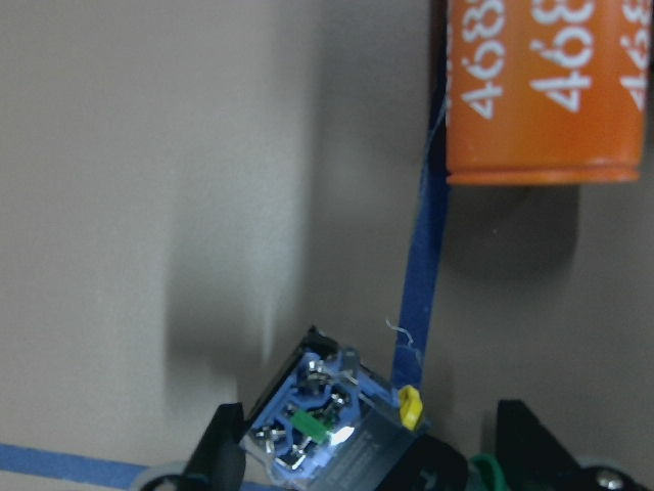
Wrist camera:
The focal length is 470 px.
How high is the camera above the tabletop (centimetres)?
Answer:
The camera is at 15.2 cm.
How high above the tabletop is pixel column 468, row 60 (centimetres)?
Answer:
Its height is 3.4 cm.
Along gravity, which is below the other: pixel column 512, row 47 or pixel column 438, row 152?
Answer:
It's pixel column 438, row 152.
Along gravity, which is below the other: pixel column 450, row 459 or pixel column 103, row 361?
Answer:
Pixel column 103, row 361 is lower.
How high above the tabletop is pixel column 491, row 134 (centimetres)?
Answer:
Its height is 3.9 cm.
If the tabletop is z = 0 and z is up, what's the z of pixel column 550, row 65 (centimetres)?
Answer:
It's 4.6 cm up.
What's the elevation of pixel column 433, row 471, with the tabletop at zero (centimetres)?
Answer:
It's 3.0 cm up.
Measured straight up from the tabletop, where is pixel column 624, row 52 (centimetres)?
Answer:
It's 4.5 cm up.
